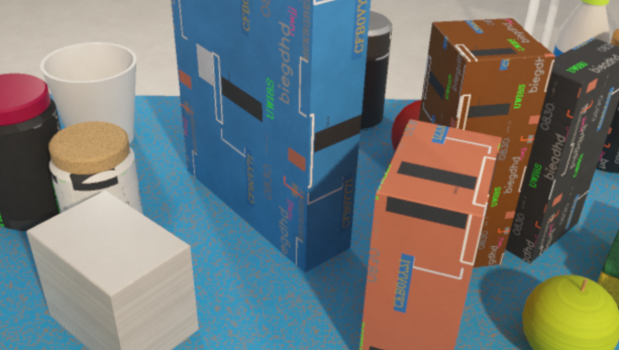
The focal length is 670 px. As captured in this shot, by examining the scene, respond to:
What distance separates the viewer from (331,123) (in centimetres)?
50.6

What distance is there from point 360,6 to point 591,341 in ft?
0.93

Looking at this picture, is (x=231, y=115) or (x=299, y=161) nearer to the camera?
(x=299, y=161)

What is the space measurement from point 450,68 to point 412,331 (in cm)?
19.1

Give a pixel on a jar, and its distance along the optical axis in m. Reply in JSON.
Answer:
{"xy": [93, 164], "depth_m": 0.543}

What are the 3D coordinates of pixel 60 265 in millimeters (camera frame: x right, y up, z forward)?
(-169, -62, 467)

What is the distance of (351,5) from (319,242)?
0.672 feet

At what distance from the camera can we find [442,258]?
0.42 meters

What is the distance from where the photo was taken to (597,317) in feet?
1.51

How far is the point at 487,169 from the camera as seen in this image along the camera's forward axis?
1.407 ft

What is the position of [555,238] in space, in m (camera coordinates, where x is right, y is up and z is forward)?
(0.227, -0.059, 0.612)

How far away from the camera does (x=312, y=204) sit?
0.54m

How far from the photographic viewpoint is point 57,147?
55.2 centimetres

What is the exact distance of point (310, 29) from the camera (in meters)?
0.45

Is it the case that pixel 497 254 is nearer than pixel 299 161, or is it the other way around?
pixel 299 161

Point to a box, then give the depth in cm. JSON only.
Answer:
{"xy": [116, 281], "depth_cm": 44.1}

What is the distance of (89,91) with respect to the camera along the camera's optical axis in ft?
2.16

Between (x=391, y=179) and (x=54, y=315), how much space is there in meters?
0.29
